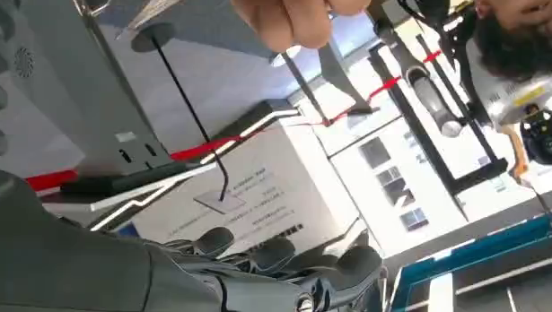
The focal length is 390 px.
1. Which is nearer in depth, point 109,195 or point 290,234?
It looks like point 109,195 is nearer.
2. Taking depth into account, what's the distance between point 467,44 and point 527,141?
I get 1.6 feet.
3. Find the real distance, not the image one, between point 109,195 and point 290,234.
About 15.5 feet apart.
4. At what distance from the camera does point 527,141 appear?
5.4 feet.
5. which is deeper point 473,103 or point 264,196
Point 264,196 is further away.
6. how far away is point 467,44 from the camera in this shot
Around 5.3 feet.
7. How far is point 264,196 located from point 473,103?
Roughly 13.7 feet in a straight line.
